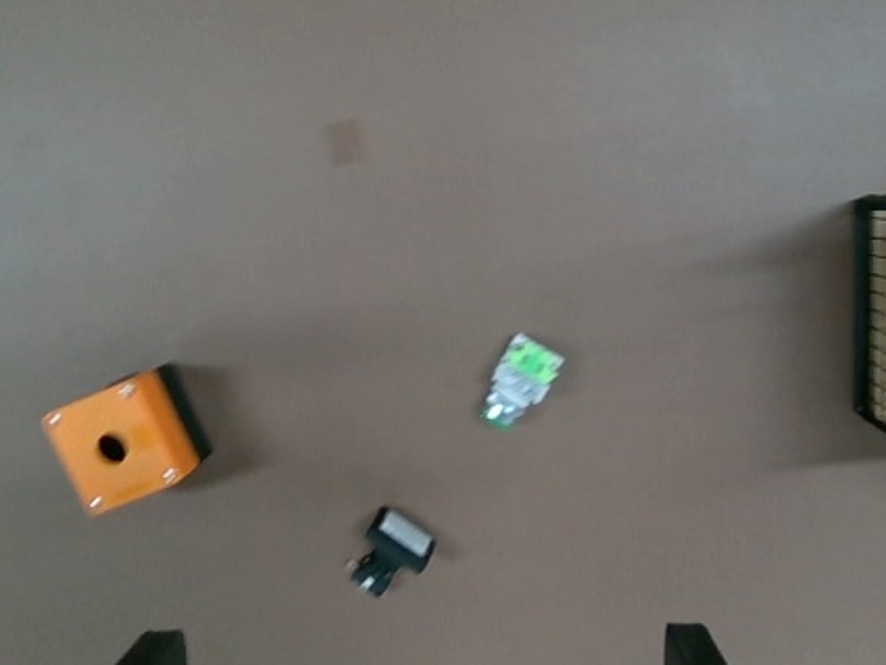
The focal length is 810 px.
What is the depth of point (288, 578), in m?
0.627
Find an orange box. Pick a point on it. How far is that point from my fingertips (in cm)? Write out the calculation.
Where the fingertips would meet: pixel (431, 645), depth: about 16.4 cm
Orange box: pixel (130, 440), depth: about 54.3 cm
Ahead = object depth - fingertip depth = 54.3 - 16.4 = 37.9 cm
Right of the fingertips: about -22.7 cm
Down from the fingertips: about 0.6 cm
Total distance = sqrt(ahead^2 + right^2 + down^2) = sqrt(37.9^2 + (-22.7)^2 + 0.6^2) = 44.2 cm
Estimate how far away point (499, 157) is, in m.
0.564
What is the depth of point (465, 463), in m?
0.605
